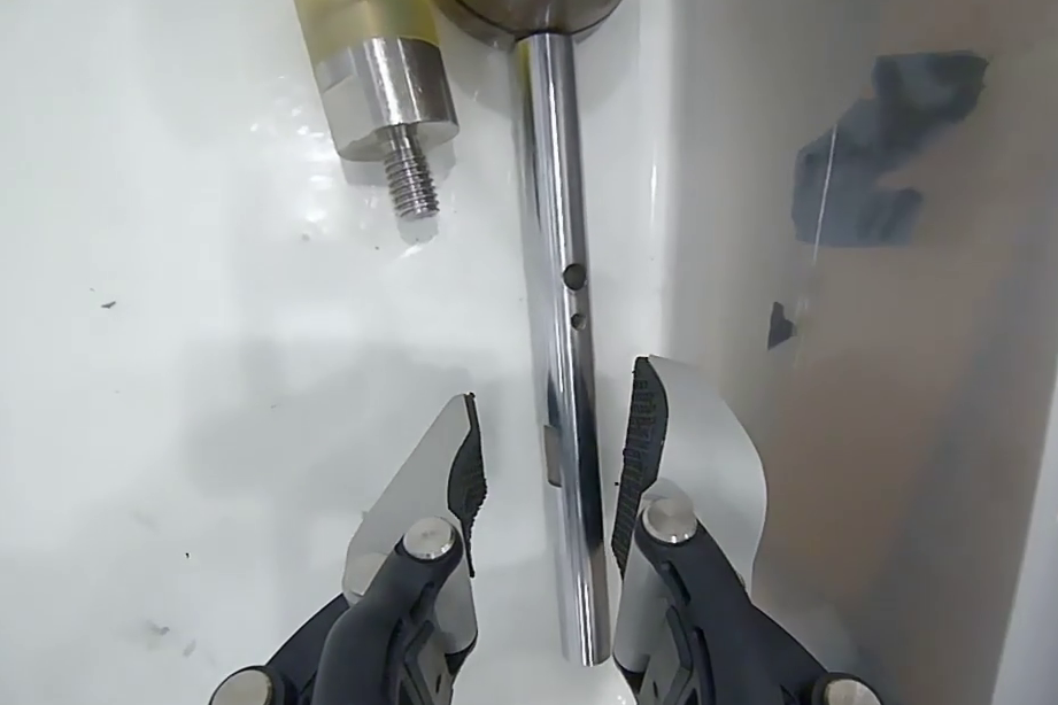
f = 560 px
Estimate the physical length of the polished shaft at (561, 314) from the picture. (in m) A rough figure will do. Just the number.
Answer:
0.15
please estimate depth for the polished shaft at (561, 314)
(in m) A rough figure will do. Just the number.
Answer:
0.13
